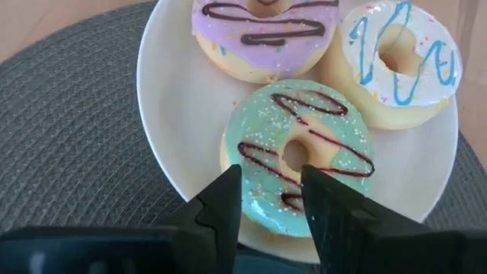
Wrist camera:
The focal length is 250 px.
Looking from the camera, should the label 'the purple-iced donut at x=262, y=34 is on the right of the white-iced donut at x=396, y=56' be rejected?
yes
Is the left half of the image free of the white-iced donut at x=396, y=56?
yes
